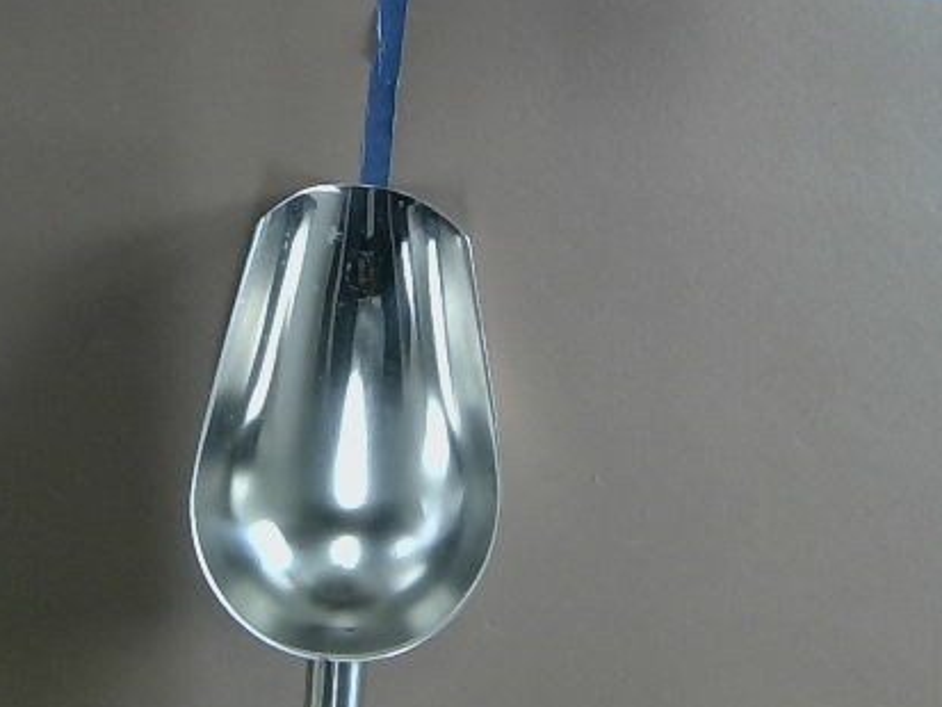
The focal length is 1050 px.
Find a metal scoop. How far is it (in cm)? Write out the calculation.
Position in the image: (343, 498)
Endpoints: (195, 472), (496, 472)
Size in pixels = 496 − 195 = 301 px
Real size ≈ 9.7 cm
Depth = focal length × real size / size in pixels = 1050 × 9.7 / 301 = 33.8 cm
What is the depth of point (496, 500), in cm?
34.1
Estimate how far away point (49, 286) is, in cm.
36.0
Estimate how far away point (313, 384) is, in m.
0.342
